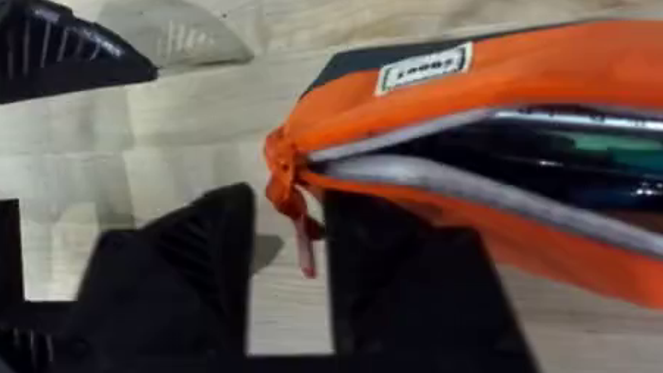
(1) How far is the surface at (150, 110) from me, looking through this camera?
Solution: 0.309 meters
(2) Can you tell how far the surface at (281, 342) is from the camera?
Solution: 0.308 meters
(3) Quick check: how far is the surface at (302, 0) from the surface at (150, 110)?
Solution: 0.113 meters
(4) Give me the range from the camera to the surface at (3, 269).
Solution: 0.253 meters
